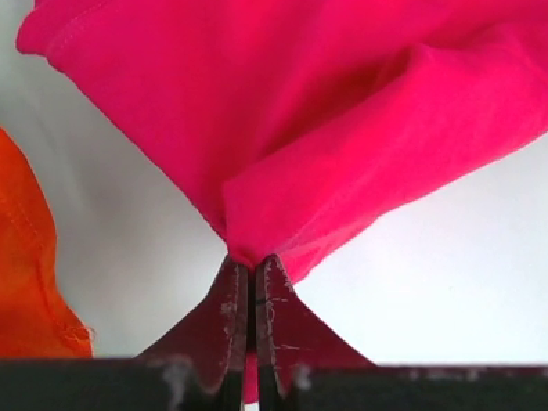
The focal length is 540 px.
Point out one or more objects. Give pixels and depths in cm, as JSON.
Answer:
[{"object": "crimson-pink t-shirt", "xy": [366, 46], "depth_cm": 25.0}]

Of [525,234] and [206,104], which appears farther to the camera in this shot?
[525,234]

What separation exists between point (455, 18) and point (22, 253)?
0.22 metres

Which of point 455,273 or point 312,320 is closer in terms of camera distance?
point 312,320

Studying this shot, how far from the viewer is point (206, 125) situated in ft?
0.77

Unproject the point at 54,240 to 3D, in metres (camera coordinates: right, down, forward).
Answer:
(-0.098, 0.015, 0.234)

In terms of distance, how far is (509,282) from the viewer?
29.6 centimetres

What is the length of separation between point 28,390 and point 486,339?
0.999 feet

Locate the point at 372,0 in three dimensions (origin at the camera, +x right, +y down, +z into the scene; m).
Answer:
(0.046, -0.096, 0.251)

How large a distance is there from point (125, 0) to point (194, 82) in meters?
0.05

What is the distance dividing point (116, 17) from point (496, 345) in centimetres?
26.0

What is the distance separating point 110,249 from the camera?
0.913 ft

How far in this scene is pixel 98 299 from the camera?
280 mm

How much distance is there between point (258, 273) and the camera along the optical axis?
0.13m

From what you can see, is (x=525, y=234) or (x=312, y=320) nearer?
(x=312, y=320)

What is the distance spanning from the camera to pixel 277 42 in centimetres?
24.6

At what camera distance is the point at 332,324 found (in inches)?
11.47

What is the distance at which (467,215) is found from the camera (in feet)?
0.95
